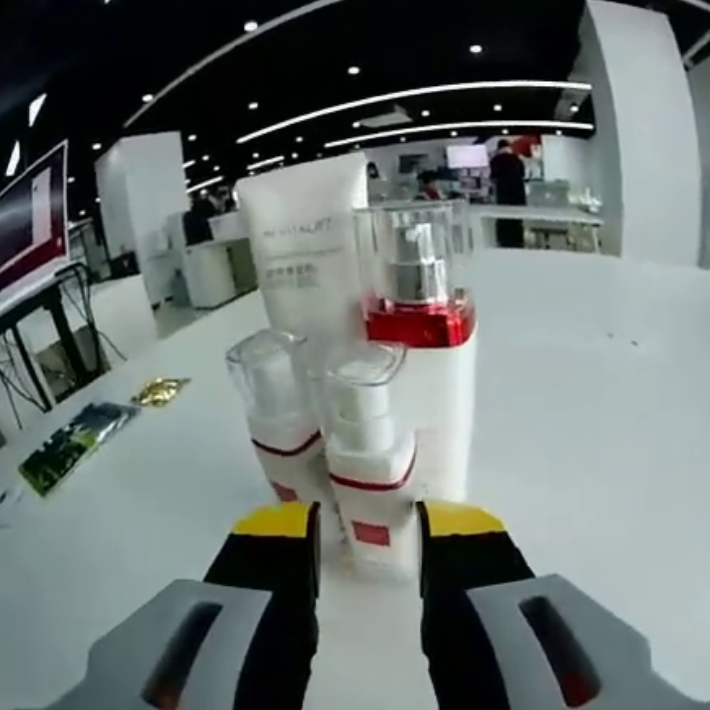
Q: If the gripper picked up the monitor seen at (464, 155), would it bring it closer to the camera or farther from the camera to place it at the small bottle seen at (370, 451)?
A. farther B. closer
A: B
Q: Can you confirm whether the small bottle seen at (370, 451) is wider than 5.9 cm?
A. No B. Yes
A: A
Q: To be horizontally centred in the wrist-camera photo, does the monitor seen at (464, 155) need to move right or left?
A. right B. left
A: B
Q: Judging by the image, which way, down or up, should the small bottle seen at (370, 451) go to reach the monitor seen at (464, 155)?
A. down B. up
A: B
